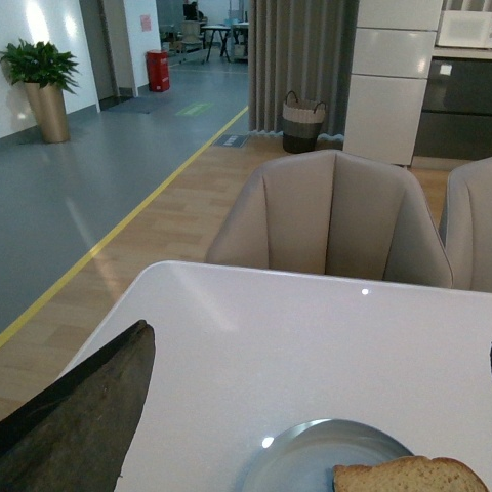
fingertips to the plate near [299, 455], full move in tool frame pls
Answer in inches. Right by 0.4 in, down by 13.3 in, forward by 7.5 in
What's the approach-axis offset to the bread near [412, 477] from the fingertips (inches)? Roughly 5.8 in
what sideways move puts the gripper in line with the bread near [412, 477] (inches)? Right by 4.5 in
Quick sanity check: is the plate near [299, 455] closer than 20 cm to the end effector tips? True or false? False
